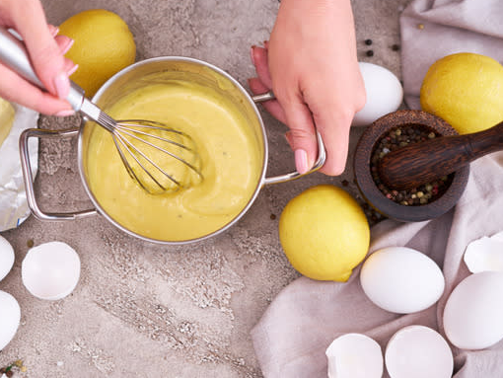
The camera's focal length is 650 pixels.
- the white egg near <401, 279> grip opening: 0.045 meters
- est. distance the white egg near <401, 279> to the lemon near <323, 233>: 0.061 meters
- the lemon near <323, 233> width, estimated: 0.059 meters
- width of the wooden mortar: 0.078 meters
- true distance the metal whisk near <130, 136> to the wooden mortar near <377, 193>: 0.174 meters
